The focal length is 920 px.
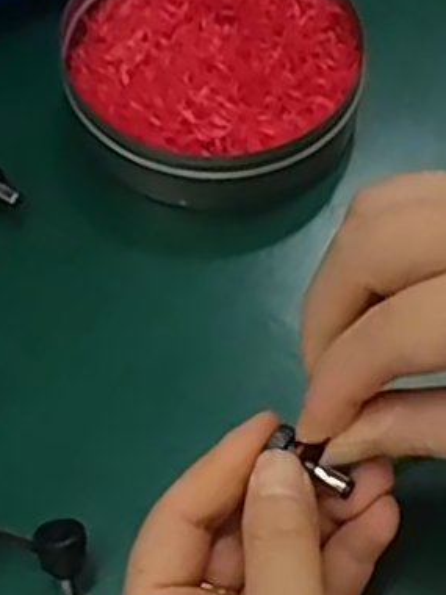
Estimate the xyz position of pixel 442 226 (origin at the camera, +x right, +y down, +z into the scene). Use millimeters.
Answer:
(47, -15, 198)

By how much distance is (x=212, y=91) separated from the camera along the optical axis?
1.065ft

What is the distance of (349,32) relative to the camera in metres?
0.338

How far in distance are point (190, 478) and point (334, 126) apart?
14.6 centimetres

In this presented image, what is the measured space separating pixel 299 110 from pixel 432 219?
0.428 feet

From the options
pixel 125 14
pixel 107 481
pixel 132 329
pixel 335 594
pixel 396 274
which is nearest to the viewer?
pixel 396 274

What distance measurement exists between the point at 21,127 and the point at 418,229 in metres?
0.178

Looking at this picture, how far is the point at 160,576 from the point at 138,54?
19.1 cm

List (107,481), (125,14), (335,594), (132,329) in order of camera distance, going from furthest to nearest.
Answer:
(125,14), (132,329), (107,481), (335,594)

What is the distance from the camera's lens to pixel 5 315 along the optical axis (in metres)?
0.301

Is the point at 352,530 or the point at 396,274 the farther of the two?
the point at 352,530

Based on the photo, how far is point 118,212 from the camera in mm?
319

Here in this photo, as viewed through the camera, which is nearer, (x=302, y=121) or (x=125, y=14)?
(x=302, y=121)

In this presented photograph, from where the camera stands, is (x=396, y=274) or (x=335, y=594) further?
(x=335, y=594)

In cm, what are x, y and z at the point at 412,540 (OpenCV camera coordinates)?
(5.5, 7.1, 26.1)

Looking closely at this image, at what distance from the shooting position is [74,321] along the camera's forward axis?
0.300 m

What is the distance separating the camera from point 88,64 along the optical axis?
1.104 ft

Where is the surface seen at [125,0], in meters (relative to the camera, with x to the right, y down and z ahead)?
(-0.033, -0.101, 0.351)

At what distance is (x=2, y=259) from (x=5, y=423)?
5.7 centimetres

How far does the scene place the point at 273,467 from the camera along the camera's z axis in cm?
21.6

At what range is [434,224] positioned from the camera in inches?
7.83

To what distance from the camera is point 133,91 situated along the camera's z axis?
32.2cm
